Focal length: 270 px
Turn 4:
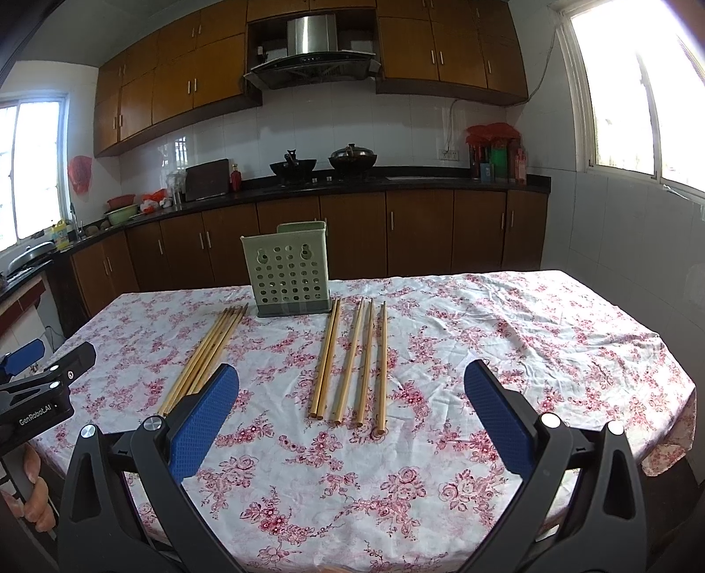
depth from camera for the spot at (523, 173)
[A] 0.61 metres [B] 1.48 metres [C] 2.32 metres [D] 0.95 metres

B

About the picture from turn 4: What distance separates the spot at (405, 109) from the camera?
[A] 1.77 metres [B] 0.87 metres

A

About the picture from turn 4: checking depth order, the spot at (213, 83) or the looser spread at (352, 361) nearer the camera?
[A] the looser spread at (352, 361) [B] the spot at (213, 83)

A

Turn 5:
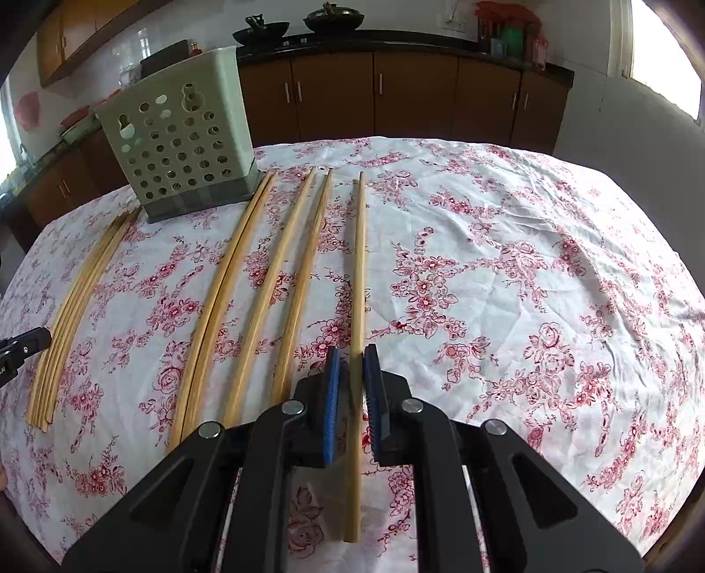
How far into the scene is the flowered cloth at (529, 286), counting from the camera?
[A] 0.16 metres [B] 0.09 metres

A

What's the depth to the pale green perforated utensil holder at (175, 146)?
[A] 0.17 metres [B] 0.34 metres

A

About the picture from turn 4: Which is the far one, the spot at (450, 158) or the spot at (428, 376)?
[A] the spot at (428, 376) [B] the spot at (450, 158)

B

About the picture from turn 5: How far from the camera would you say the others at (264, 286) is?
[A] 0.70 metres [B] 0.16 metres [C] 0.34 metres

B

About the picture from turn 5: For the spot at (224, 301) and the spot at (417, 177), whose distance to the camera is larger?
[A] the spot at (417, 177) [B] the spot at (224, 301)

A

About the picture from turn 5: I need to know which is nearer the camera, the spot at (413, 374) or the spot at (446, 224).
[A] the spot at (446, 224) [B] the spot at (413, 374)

B

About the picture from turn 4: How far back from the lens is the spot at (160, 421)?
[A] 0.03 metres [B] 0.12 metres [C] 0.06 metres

C

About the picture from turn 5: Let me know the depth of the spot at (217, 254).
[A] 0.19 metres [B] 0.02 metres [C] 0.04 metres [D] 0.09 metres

A

